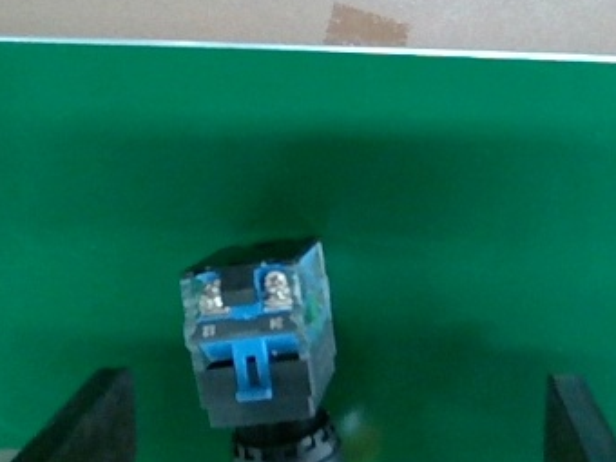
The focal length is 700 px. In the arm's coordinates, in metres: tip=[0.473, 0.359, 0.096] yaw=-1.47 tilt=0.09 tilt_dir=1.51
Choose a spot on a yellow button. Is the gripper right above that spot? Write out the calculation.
Yellow button: at (261, 386)
Going straight down, the gripper lands at: (364, 334)
Gap right in the picture ≈ -0.018 m
Gap up in the picture ≈ 0.004 m
Picture right, in the arm's axes = (cos(yaw), sin(yaw)) = (cos(-1.47), sin(-1.47)) = (0.101, -0.995)
Picture up, in the arm's axes = (-sin(yaw), cos(yaw)) = (0.995, 0.101)
Move = gap right × picture right + gap up × picture up = -0.018 × (0.101, -0.995) + 0.004 × (0.995, 0.101) = (0.002, 0.018) m
Target = tip + move = (0.473, 0.359) + (0.002, 0.018) = (0.475, 0.377) m
Length of the move = √(0.002² + 0.018²) = 0.018 m
Lined up (within 0.02 m)? 0.018 < 0.02, so yes
